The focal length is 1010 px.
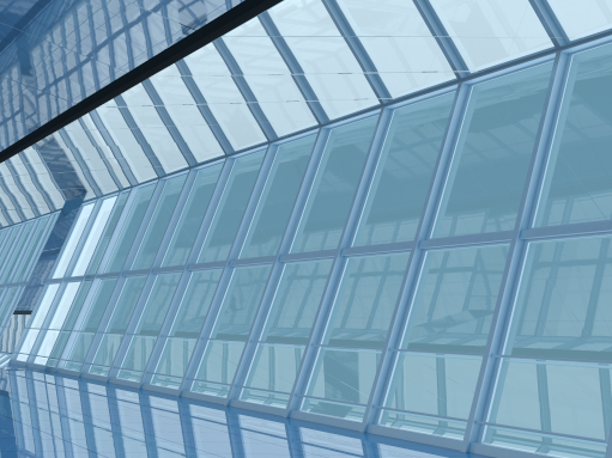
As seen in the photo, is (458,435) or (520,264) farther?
(458,435)

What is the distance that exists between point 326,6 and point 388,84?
4.98m

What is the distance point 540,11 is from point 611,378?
42547 mm

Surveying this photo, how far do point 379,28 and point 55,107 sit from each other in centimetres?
516

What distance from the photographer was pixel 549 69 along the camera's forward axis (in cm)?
5070

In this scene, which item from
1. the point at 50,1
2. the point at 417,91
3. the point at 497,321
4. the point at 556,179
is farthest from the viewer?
the point at 556,179

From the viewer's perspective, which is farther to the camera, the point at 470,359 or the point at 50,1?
the point at 470,359

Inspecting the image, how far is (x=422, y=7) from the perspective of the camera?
885 centimetres

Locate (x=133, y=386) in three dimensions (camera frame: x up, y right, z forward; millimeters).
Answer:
(-2823, -3205, 20114)

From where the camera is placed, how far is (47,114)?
13.4 m

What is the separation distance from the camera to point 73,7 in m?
9.25

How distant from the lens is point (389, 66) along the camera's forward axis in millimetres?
11893

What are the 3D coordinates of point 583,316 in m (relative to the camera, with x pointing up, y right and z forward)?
(-3.89, 12.95, 48.98)

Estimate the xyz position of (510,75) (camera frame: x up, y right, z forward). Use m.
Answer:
(7.46, 10.09, 49.37)

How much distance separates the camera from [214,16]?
339 inches

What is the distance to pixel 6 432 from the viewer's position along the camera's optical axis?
9921 millimetres

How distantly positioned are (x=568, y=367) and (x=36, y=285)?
29.0 m

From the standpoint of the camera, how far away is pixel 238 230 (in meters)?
18.6

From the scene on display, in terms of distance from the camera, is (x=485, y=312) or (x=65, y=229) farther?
(x=485, y=312)

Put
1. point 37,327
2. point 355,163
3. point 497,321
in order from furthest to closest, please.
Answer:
point 355,163 → point 37,327 → point 497,321

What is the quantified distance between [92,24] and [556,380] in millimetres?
40969

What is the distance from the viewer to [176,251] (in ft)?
129

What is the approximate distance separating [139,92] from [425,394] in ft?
105
